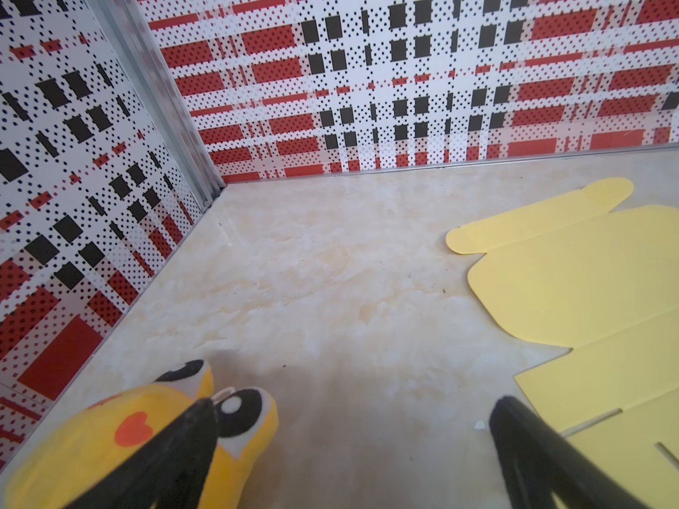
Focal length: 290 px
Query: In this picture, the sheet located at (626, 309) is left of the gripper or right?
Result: right
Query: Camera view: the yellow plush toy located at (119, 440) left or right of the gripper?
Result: left
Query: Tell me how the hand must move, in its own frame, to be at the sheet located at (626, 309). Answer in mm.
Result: right 209; down 47; forward 114
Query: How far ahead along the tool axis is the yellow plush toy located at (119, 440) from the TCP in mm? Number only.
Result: 16
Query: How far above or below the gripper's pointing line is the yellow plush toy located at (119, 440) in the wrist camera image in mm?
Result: down 35
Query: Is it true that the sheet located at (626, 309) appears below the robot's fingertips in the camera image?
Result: no
